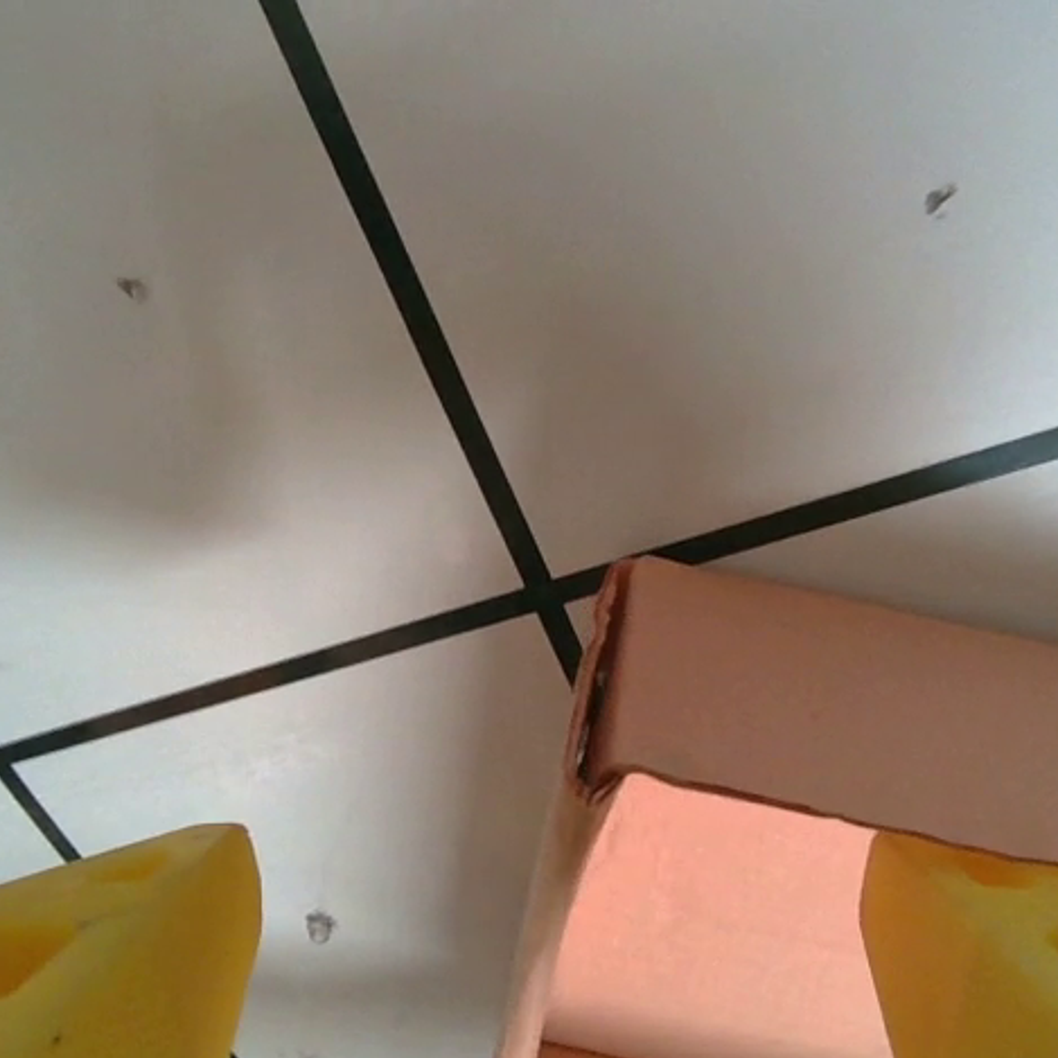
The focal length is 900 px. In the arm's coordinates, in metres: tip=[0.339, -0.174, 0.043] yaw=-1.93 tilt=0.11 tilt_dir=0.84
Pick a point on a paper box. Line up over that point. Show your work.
Paper box: pixel (743, 704)
Going straight down, the gripper lands at: (583, 684)
Gap right in the picture ≈ 0.018 m
Gap up in the picture ≈ 0.018 m, after correcting for the viewing angle (in raw pixels, the point is below the landing spot)
Picture right, in the arm's axes = (cos(yaw), sin(yaw)) = (cos(-1.93), sin(-1.93)) = (-0.352, -0.936)
Picture up, in the arm's axes = (-sin(yaw), cos(yaw)) = (0.936, -0.352)
Move = gap right × picture right + gap up × picture up = 0.018 × (-0.352, -0.936) + 0.018 × (0.936, -0.352) = (0.011, -0.023) m
New position = tip + move = (0.339, -0.174) + (0.011, -0.023) = (0.350, -0.197) m
Distance to move = √(0.011² + (-0.023)²) = 0.025 m
Lined up to begin with (within 0.02 m)? 0.025 ≥ 0.02, so no
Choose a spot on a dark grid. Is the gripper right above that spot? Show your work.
Dark grid: pixel (542, 596)
Going straight down, the gripper lands at: (583, 684)
Gap right in the picture ≈ -0.006 m
Gap up in the picture ≈ 0.014 m
Picture right, in the arm's axes = (cos(yaw), sin(yaw)) = (cos(-1.93), sin(-1.93)) = (-0.352, -0.936)
Picture up, in the arm's axes = (-sin(yaw), cos(yaw)) = (0.936, -0.352)
Move = gap right × picture right + gap up × picture up = -0.006 × (-0.352, -0.936) + 0.014 × (0.936, -0.352) = (0.015, 0.001) m
New position = tip + move = (0.339, -0.174) + (0.015, 0.001) = (0.354, -0.173) m
Distance to move = √(0.015² + 0.001²) = 0.015 m
Lined up (within 0.02 m)? 0.015 < 0.02, so yes
